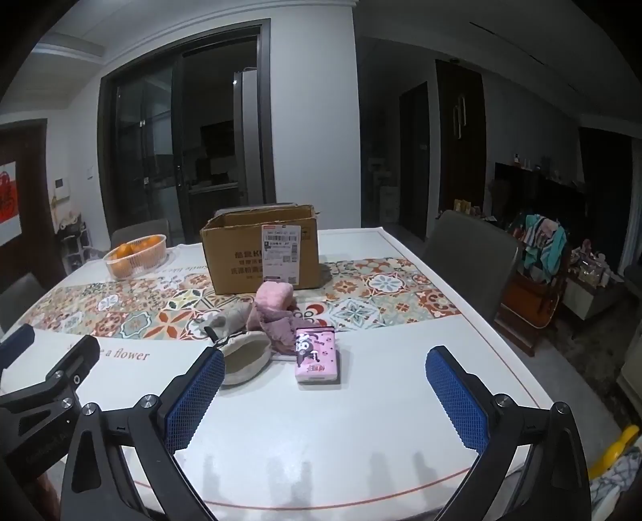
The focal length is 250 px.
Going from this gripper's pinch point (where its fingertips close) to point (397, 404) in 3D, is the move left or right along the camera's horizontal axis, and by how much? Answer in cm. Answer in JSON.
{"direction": "right", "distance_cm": 8.6}

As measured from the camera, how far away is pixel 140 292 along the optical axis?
52.4 centimetres

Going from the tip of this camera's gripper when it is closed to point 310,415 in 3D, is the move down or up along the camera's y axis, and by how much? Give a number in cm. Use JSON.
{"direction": "down", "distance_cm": 12.4}

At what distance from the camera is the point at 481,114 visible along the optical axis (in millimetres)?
1967

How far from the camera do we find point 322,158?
1.512m

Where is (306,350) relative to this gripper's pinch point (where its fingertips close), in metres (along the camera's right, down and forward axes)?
(-0.024, 0.057, 0.171)

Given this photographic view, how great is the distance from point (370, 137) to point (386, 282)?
367.7cm

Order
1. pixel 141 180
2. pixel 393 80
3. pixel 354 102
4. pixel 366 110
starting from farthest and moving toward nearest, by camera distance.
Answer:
pixel 366 110 → pixel 393 80 → pixel 141 180 → pixel 354 102

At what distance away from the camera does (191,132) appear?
2954mm

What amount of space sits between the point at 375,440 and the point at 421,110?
337.0 centimetres

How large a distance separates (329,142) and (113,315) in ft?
5.015

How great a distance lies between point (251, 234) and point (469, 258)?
497 millimetres

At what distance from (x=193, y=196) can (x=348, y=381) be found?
3793 millimetres

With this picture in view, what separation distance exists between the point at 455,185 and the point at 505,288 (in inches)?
97.41

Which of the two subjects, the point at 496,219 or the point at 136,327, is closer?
the point at 136,327

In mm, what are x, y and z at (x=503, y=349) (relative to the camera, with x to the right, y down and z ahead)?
(283, 115, 304)

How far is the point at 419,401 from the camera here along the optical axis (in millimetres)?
258

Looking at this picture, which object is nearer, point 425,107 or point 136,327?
point 136,327

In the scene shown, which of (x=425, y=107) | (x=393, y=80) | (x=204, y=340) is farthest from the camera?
(x=393, y=80)

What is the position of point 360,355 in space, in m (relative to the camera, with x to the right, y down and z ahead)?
(0.052, 0.113, 0.339)

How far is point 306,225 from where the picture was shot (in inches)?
17.69

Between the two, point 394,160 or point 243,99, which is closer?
point 243,99

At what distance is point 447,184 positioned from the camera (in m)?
2.359

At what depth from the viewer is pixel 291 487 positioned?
6.77 inches

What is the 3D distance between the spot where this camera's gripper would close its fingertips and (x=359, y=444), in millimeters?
170

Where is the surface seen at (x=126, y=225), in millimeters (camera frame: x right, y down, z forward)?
(-1758, -447, 1638)

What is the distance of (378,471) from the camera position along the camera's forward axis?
0.185 meters
